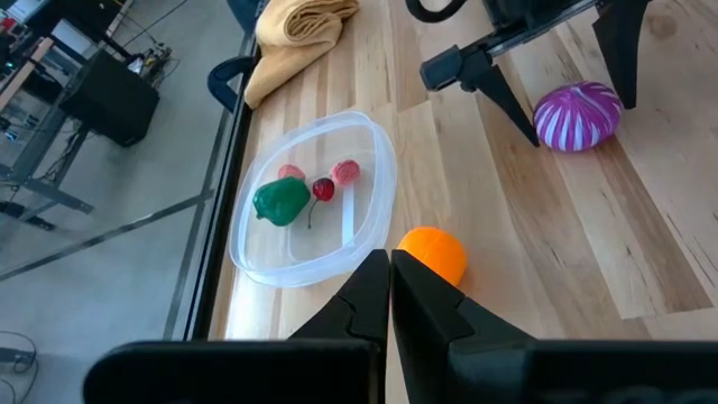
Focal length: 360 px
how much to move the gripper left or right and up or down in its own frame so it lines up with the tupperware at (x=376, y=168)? right: 3 millimetres, then down: 34 millimetres
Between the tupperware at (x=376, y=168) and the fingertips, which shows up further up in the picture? the tupperware at (x=376, y=168)
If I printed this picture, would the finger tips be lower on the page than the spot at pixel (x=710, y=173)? yes
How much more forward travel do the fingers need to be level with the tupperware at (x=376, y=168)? 257 millimetres
